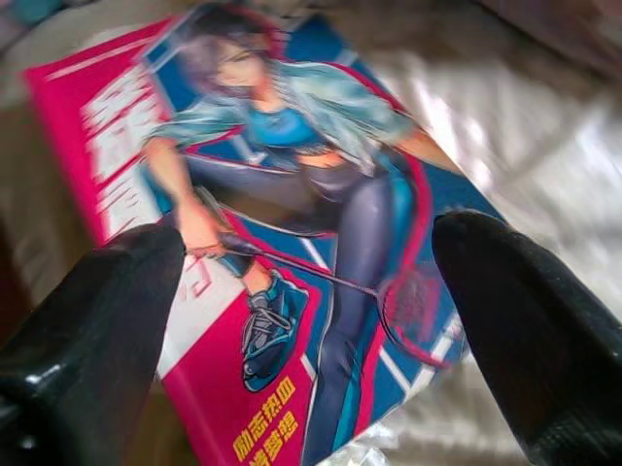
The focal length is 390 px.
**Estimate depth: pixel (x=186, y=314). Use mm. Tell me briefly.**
Pixel (x=186, y=314) is at a depth of 132 mm.

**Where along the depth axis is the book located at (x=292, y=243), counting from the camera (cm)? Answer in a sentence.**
The book located at (x=292, y=243) has a depth from the camera of 14.2 cm.

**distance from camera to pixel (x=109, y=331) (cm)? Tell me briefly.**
The range from the camera to pixel (x=109, y=331) is 6.1 cm.

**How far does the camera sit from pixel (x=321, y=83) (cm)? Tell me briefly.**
Pixel (x=321, y=83) appears at a camera distance of 16.7 cm.

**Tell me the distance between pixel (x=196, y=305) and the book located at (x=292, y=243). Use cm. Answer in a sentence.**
The vector from pixel (x=196, y=305) to the book located at (x=292, y=243) has a length of 3.9 cm.

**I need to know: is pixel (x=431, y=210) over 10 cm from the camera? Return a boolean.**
True

